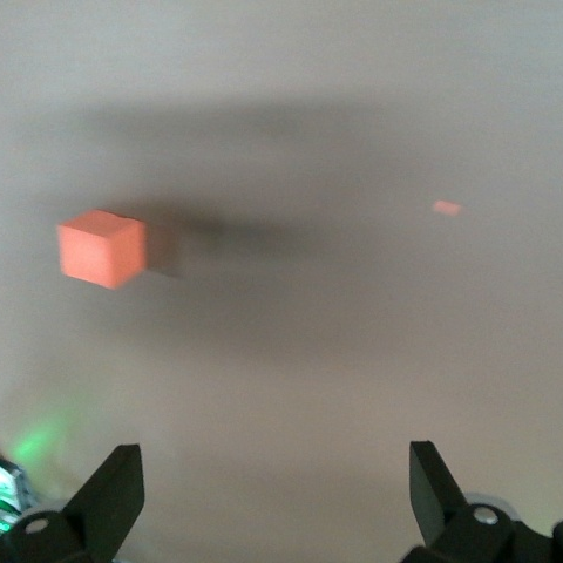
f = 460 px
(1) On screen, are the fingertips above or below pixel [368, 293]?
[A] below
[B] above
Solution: [A]
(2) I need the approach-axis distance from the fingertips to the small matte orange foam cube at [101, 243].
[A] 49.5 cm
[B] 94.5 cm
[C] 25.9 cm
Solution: [C]
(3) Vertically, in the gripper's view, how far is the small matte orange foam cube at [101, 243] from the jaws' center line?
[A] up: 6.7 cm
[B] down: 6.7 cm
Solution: [A]
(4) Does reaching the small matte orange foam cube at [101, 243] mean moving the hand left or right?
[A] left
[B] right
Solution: [A]
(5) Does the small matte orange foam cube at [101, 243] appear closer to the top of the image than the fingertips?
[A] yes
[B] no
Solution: [A]
